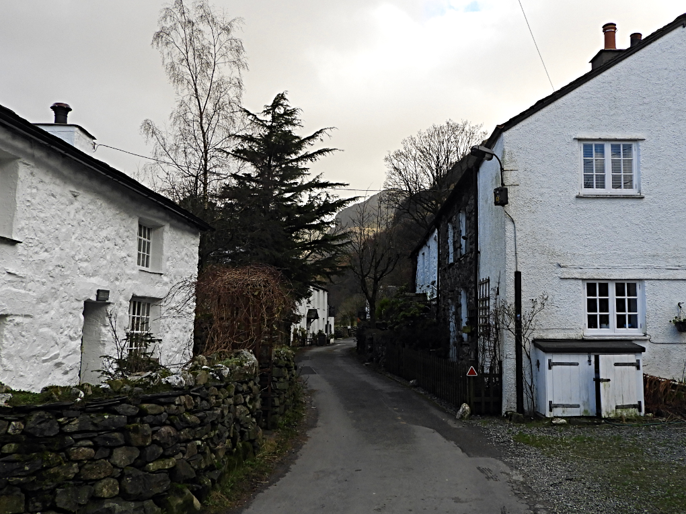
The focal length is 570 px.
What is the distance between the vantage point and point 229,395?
7.89 meters

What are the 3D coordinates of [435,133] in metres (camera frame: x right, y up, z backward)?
(6.16, 8.19, -37.77)

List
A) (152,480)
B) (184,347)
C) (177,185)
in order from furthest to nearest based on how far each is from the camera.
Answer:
(177,185), (184,347), (152,480)

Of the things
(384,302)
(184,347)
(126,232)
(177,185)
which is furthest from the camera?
(384,302)

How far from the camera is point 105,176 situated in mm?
9605

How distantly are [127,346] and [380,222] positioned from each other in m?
37.4

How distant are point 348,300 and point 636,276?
63.2 m

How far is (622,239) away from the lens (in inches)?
487

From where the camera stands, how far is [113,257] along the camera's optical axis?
1023cm

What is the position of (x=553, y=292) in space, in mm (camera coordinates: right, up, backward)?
(4598, -778, -12259)

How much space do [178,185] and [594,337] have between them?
15500 mm

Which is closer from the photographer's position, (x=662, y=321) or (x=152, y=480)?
(x=152, y=480)

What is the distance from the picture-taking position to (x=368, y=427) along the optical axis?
11.3 metres

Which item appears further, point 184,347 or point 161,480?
point 184,347

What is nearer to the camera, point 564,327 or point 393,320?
point 564,327

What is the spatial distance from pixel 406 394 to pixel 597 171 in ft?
25.5

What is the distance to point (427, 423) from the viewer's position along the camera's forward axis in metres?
11.6

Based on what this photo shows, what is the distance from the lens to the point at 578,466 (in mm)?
7963

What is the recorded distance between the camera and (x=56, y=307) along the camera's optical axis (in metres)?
8.53

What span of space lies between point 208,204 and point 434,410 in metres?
12.2

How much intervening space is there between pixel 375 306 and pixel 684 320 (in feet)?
91.8

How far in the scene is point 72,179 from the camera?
8936 millimetres

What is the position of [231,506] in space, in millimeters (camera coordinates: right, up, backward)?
(-1259, -2855, -6618)
